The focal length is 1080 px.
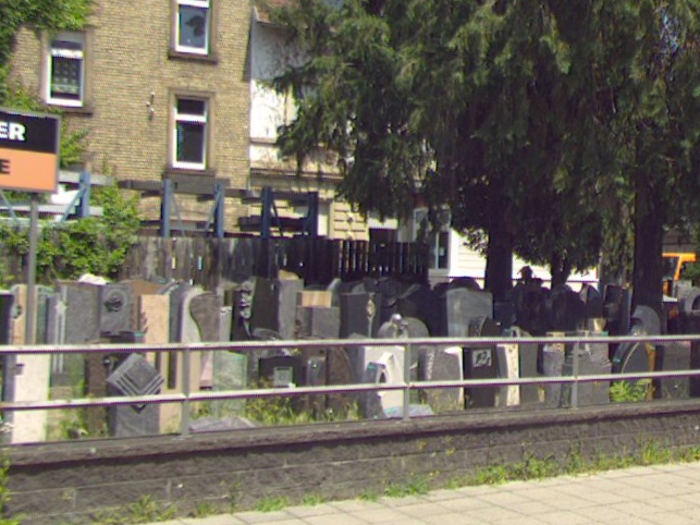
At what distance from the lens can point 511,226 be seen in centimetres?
1910

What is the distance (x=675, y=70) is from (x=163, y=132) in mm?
20086

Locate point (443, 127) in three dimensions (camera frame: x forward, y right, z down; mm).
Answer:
(16587, 1460, -1977)

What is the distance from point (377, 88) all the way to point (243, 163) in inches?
575

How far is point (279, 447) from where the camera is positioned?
648 centimetres

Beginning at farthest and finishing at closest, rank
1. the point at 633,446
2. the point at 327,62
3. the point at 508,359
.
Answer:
the point at 327,62 → the point at 508,359 → the point at 633,446

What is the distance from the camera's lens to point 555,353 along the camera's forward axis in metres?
11.4

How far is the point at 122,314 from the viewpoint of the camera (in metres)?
12.2

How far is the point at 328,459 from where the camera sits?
6629mm

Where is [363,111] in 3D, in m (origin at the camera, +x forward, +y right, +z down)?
(17.22, 0.26, -2.27)

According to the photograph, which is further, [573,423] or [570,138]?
[570,138]

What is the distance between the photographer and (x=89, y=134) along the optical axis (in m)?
30.2

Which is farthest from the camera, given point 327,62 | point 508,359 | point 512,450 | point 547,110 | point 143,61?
point 143,61

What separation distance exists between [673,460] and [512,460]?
158 cm

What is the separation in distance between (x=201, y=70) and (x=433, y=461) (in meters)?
25.2

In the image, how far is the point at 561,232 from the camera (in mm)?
15260

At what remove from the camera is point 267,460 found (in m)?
6.43

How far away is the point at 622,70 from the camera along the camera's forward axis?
44.0 ft

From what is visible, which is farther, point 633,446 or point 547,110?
point 547,110

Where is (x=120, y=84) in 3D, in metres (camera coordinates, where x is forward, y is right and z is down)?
(30.47, -5.93, -4.53)

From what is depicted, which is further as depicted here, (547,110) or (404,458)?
(547,110)

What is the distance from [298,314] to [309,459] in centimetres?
581

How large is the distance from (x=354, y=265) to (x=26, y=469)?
53.3 feet
